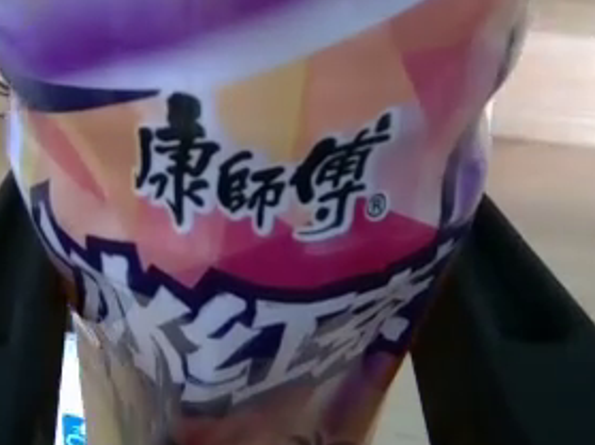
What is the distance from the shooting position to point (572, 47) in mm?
485

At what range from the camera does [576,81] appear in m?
0.49

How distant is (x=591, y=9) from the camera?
0.47 m

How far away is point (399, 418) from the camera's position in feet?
0.96
